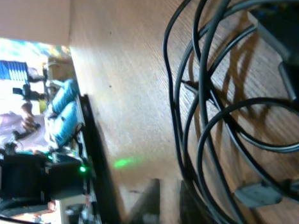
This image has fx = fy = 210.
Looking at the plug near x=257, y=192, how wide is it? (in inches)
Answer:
0.5
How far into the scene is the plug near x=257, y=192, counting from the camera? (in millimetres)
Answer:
105
